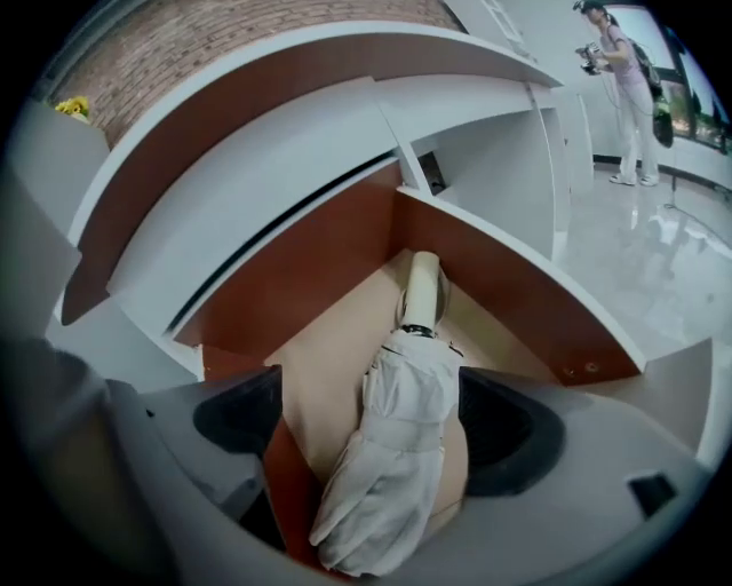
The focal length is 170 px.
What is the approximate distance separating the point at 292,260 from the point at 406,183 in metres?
0.14

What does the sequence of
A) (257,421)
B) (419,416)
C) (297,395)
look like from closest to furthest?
(257,421) → (419,416) → (297,395)

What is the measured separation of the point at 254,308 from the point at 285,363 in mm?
97

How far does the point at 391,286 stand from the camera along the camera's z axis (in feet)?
0.72

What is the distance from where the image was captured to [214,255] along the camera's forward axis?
0.356 feet

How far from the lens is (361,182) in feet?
0.45

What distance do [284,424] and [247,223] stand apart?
0.23m

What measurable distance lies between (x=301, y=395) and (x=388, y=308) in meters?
0.15

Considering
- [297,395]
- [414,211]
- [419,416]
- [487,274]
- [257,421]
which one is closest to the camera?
[257,421]

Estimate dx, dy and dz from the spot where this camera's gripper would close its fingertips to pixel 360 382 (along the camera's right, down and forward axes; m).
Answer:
(-0.001, 0.054, 0.071)

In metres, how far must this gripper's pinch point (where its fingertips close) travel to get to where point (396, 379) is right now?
0.04

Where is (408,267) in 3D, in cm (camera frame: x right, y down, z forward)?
(5.3, -2.6, 22.2)

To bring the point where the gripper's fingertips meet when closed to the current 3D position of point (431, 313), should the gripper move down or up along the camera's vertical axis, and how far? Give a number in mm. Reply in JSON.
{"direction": "up", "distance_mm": 28}

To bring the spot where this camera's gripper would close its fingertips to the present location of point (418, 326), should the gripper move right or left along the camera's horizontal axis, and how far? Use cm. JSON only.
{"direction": "right", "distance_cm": 5.1}

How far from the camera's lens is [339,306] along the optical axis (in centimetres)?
22.7

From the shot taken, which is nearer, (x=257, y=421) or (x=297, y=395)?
(x=257, y=421)

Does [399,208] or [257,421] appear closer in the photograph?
[257,421]

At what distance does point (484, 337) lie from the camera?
165mm

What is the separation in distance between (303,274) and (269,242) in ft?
0.17

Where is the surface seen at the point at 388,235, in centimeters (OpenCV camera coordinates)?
(2.4, -6.2, 20.1)

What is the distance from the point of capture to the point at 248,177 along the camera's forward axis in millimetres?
98

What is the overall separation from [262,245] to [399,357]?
141mm

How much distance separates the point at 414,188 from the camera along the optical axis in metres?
0.15

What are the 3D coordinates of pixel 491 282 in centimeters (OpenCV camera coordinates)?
(11.4, -0.4, 14.1)

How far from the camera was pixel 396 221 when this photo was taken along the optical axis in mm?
192

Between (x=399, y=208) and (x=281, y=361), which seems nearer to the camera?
(x=399, y=208)

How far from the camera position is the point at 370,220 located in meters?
0.17
